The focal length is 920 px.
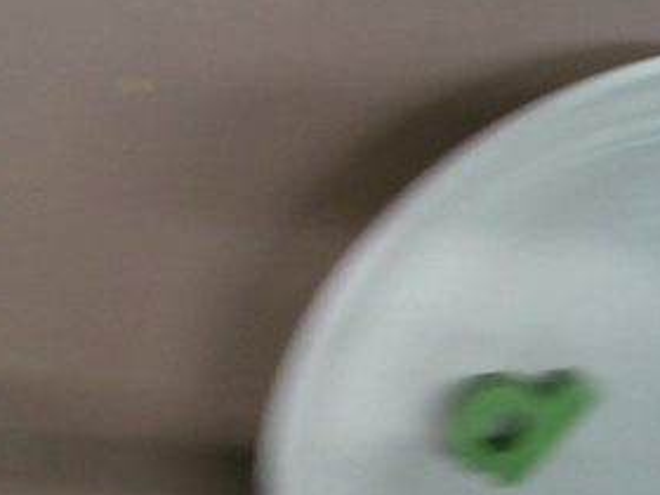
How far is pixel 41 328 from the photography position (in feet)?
0.710

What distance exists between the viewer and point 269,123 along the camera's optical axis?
206 mm

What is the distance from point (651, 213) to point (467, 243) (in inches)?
1.64

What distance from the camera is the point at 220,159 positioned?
20.7 cm

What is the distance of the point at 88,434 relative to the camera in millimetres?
225

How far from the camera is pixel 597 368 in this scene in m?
0.223

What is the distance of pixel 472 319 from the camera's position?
0.216 metres

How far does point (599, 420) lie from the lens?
0.747 ft

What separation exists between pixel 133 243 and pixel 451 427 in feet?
0.291

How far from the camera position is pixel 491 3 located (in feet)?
0.661

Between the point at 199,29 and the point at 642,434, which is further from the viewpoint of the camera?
the point at 642,434

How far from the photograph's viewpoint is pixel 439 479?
22.9 centimetres

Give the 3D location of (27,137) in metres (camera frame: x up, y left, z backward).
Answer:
(0.025, 0.069, -0.203)

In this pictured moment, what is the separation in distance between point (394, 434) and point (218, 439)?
4.4cm

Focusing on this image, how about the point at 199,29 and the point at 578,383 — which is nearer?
the point at 199,29

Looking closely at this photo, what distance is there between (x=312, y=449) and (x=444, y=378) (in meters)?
0.036

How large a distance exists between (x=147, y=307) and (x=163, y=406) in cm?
2.7

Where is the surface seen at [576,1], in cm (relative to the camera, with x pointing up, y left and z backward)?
(5.2, -5.2, -20.3)

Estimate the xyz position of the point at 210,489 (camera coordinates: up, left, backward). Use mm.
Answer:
(-63, 31, -232)

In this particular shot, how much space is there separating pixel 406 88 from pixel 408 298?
0.047m
